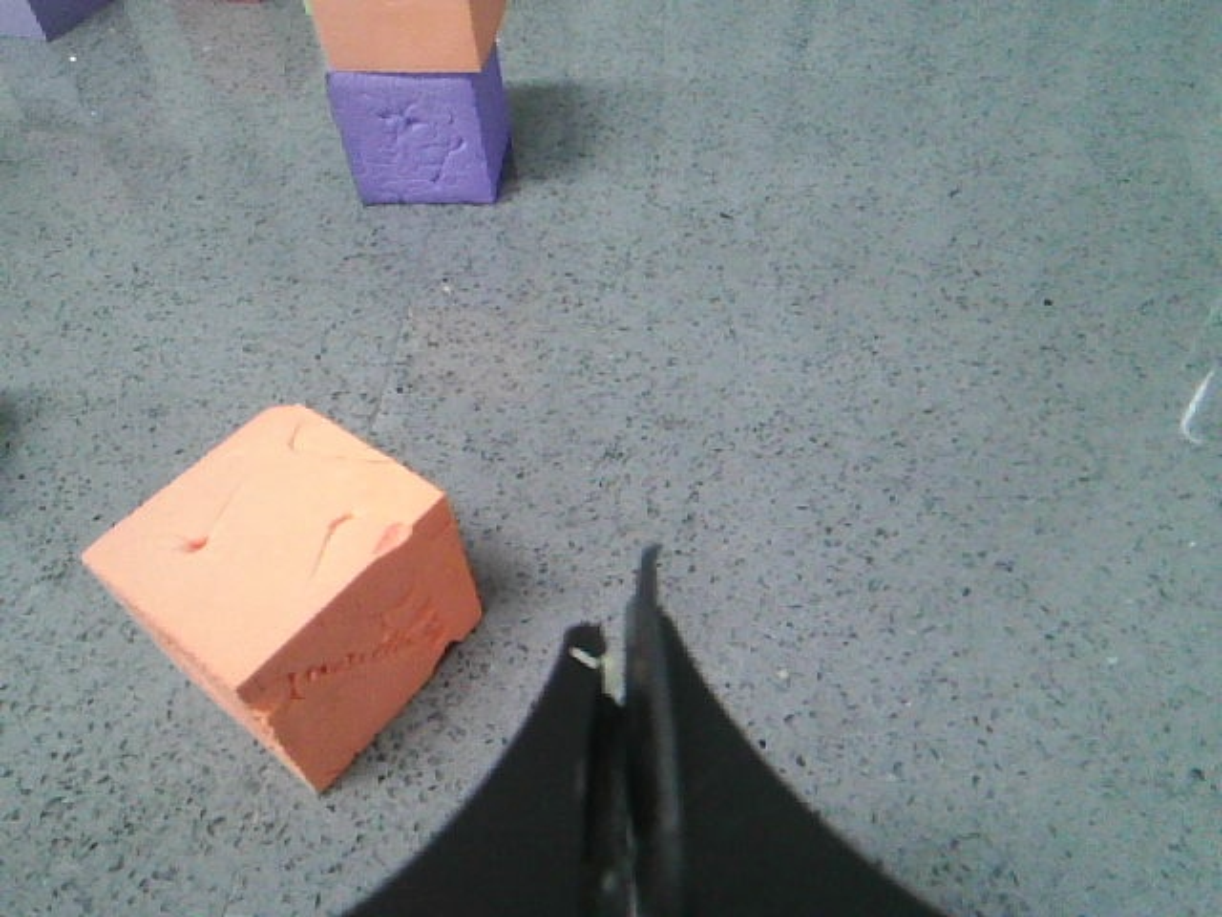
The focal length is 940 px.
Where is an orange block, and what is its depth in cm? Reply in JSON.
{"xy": [384, 37], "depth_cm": 35.2}
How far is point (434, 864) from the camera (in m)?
0.068
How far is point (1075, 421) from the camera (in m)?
0.305
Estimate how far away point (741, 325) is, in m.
0.345
